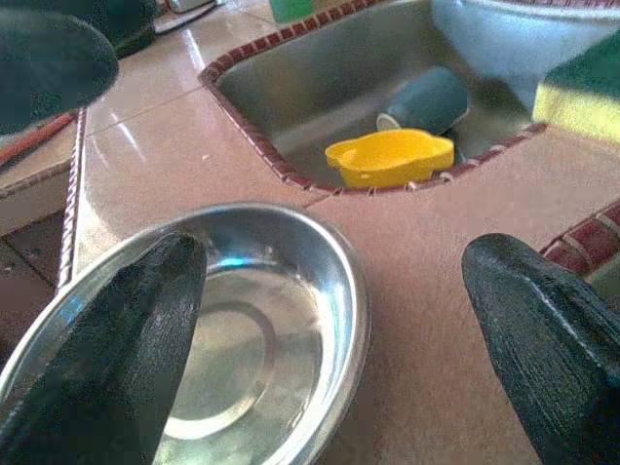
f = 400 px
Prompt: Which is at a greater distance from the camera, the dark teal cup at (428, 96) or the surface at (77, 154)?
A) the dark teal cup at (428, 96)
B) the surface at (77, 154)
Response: A) the dark teal cup at (428, 96)

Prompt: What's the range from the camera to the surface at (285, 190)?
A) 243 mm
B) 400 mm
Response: A) 243 mm

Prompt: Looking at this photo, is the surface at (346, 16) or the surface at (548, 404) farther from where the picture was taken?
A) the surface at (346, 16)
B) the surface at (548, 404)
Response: A) the surface at (346, 16)

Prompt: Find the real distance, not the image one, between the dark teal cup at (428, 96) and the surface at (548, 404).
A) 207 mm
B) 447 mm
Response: B) 447 mm

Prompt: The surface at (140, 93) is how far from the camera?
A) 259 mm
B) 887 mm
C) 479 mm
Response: C) 479 mm

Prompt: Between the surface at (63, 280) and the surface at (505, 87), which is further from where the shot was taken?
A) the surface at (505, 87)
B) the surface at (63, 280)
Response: A) the surface at (505, 87)

